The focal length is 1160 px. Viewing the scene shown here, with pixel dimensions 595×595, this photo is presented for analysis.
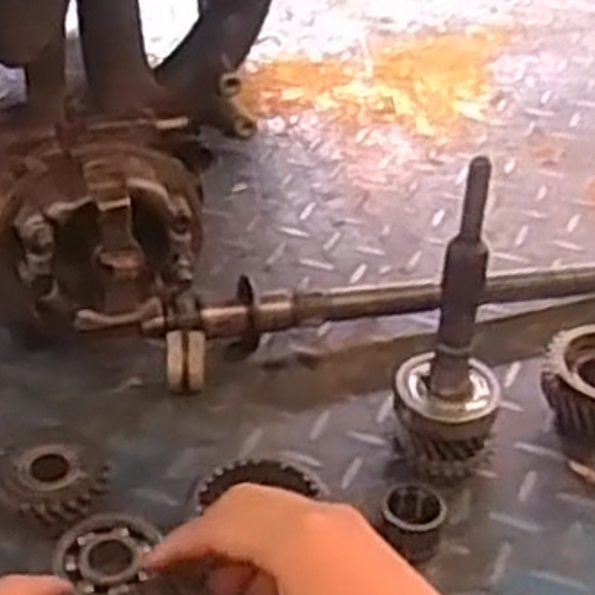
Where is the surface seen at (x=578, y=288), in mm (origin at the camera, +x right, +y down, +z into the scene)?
(170, -6, 718)

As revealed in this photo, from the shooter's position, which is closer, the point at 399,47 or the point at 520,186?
the point at 520,186

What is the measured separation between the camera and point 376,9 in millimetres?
1033

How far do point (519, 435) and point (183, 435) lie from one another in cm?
18.2

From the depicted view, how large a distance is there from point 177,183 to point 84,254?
0.213ft

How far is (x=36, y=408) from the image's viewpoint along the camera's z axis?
63.9 centimetres

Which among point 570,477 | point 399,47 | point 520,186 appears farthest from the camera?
point 399,47

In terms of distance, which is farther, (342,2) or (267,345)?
(342,2)

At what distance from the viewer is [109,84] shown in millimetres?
694

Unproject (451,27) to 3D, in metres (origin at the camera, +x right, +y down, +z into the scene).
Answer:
(0.132, -0.233, 1.008)

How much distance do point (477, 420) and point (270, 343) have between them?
161 mm

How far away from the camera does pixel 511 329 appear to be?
0.72 meters

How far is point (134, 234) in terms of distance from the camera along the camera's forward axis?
593 mm

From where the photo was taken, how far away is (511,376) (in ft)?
2.21

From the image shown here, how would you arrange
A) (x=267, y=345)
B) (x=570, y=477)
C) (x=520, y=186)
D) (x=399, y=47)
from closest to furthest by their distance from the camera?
(x=570, y=477), (x=267, y=345), (x=520, y=186), (x=399, y=47)

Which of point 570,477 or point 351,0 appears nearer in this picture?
point 570,477

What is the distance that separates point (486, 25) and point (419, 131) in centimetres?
18.4

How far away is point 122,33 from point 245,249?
0.543 ft

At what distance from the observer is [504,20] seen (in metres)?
1.02

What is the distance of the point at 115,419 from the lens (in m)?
0.62

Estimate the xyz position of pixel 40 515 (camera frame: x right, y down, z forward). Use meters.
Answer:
(-0.121, 0.102, 0.537)

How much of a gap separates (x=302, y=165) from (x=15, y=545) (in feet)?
1.26

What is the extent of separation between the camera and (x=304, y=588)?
423 millimetres
